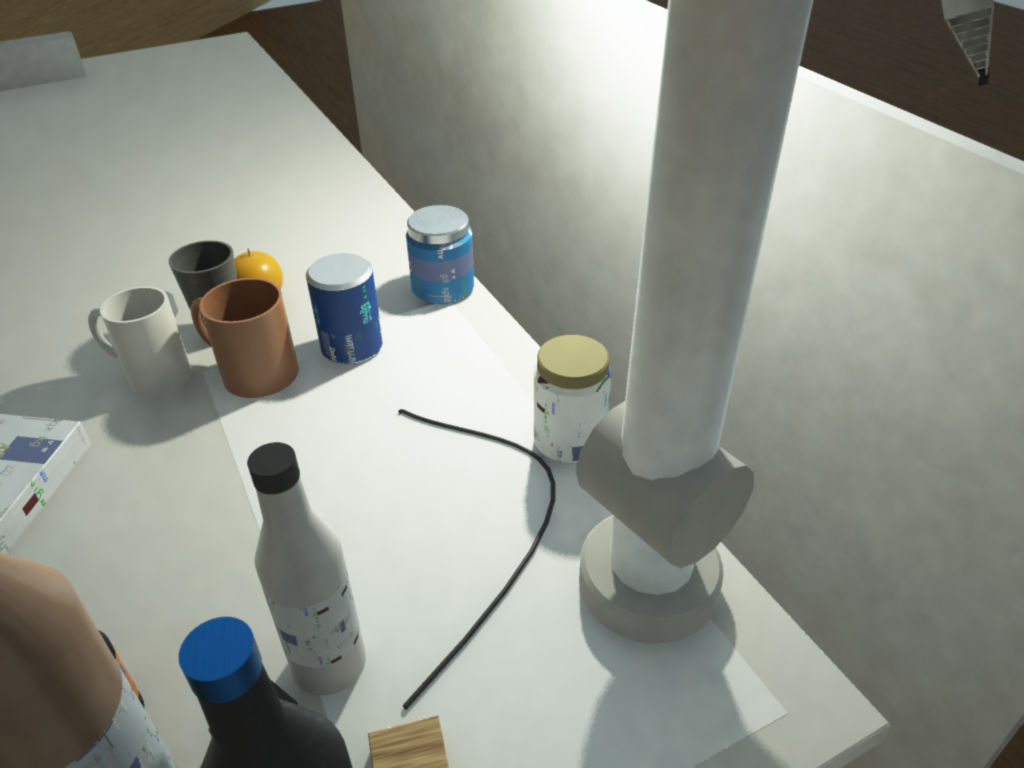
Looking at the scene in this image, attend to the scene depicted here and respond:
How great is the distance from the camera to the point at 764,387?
1.015m

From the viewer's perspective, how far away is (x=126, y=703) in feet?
1.607

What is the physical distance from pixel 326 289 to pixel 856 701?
63.6cm

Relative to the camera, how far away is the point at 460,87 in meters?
1.538

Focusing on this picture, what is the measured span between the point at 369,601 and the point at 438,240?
45.9 cm

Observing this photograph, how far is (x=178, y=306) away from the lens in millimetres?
1066

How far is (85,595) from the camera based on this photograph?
0.725m

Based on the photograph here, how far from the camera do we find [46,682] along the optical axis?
41.8 cm

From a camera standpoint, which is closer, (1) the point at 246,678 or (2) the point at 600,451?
(1) the point at 246,678

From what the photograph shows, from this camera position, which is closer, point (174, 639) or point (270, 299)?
point (174, 639)

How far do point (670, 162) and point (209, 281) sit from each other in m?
0.648

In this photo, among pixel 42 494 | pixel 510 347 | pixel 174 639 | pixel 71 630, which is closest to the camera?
pixel 71 630

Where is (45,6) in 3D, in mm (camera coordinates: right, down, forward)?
(-1917, -1551, 3410)

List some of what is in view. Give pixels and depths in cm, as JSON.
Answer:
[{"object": "can", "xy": [345, 307], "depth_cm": 91.3}]

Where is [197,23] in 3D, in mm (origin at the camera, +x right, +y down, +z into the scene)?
(-1619, -1856, 4273)

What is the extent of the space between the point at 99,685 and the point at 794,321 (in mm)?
758

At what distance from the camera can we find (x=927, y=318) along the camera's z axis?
2.518 ft

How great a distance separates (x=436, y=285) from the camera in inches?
40.77
